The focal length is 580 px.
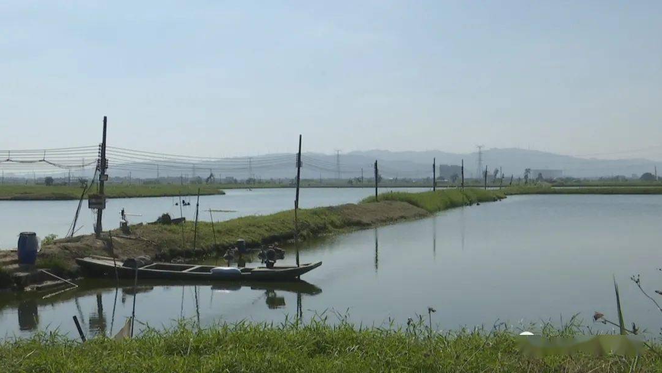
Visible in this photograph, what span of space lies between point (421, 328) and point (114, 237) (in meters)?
11.2

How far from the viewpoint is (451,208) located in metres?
46.7

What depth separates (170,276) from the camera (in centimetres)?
1388

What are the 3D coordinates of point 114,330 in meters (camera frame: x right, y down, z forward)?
(-3.61, 2.39, 9.65)

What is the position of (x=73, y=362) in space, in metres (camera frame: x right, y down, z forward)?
(-2.38, 1.63, 5.37)

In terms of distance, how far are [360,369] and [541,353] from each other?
1668mm

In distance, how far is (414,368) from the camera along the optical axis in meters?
5.32

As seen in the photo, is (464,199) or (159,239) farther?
(464,199)

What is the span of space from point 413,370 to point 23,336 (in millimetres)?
6812

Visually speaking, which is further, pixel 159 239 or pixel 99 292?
pixel 159 239

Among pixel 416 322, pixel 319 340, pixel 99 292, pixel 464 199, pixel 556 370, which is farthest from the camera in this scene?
pixel 464 199

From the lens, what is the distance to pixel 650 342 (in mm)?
6293

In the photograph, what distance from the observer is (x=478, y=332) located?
709 cm

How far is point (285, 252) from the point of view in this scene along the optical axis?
62.3 ft

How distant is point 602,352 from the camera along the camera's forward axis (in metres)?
5.21

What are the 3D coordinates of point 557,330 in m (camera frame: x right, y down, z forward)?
(2.93, 1.87, 7.53)

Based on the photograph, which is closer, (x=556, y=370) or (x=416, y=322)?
(x=556, y=370)

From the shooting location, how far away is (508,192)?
7519 centimetres

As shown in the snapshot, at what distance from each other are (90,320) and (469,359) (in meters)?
7.74

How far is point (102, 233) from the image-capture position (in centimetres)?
1722

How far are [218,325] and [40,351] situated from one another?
2077 millimetres

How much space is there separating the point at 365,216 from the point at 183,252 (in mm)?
14927

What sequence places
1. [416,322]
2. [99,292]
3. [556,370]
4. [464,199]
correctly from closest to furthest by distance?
[556,370]
[416,322]
[99,292]
[464,199]
